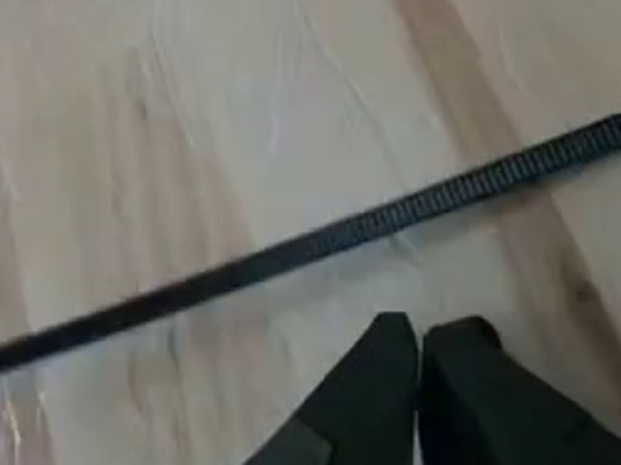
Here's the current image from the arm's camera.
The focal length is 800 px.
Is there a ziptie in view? yes
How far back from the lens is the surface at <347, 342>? approx. 0.109 m
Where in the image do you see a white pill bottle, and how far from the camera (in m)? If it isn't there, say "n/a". n/a
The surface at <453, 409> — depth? approx. 0.081 m
